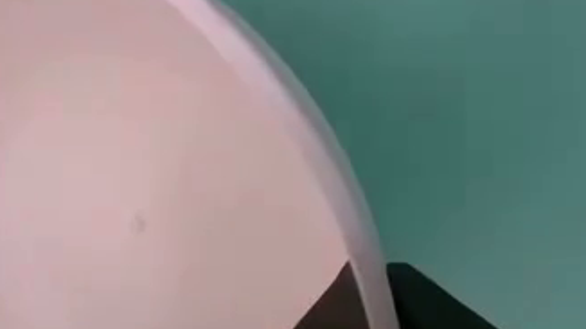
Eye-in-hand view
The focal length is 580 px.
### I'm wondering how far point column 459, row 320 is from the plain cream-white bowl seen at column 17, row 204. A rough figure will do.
0.10 m

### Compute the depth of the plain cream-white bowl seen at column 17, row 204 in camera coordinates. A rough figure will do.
0.14 m

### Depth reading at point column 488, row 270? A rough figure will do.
0.16 m

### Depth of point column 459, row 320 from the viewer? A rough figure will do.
0.08 m

